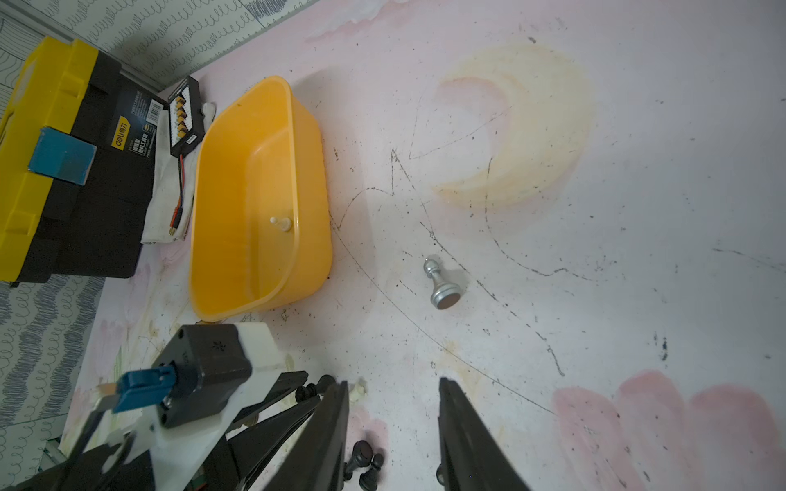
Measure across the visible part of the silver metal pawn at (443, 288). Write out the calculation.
Actual size ≈ 3.6 cm
Edge pixels: (438, 263), (448, 307)
Apparent size = √((448 - 438)² + (307 - 263)²) = 45 px
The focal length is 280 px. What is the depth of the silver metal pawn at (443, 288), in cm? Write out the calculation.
Depth = focal length · actual size / apparent size = 280 · 3.6 / 45 = 22.4 cm
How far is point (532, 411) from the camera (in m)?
0.189
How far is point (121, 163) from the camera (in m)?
0.483
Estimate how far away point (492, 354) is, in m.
0.208
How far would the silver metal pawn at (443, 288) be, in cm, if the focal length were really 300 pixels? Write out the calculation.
Depth = focal length · actual size / apparent size = 300 · 3.6 / 45 = 24.0 cm
